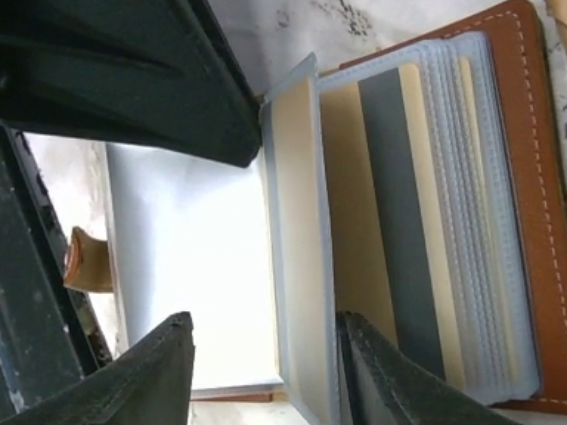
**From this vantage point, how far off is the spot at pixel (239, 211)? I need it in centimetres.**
19.9

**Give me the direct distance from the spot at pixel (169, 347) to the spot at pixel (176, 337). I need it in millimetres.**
8

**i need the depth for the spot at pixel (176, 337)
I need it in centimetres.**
12.6

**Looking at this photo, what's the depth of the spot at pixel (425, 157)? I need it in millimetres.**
149

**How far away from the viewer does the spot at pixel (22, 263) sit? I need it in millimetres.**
296

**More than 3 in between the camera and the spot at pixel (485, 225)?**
yes

